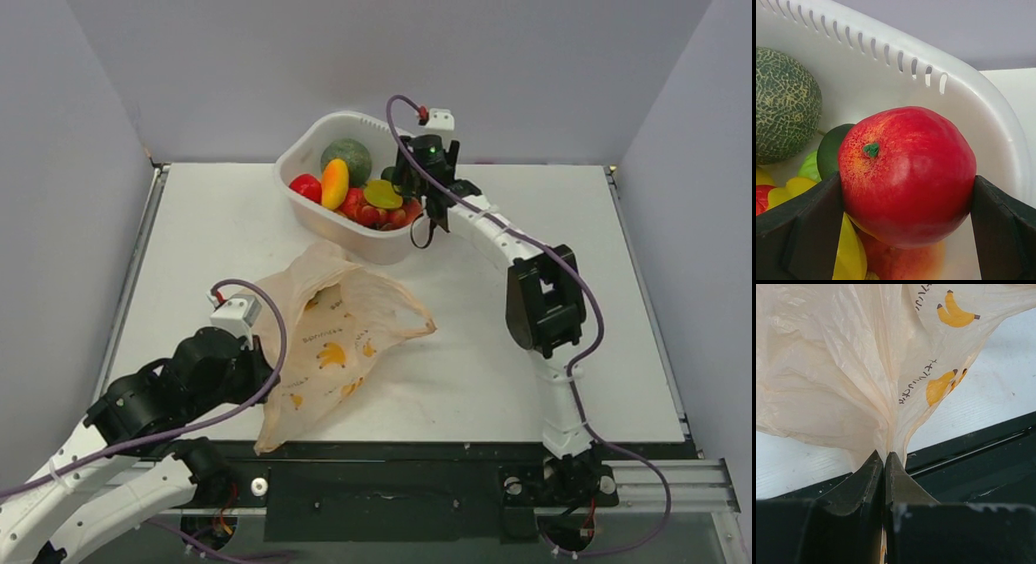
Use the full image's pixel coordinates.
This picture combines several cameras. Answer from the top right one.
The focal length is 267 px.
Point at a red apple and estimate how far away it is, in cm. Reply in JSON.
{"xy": [907, 174], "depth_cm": 11.6}
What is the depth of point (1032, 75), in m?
0.336
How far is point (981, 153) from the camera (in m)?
0.182
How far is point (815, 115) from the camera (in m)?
0.270
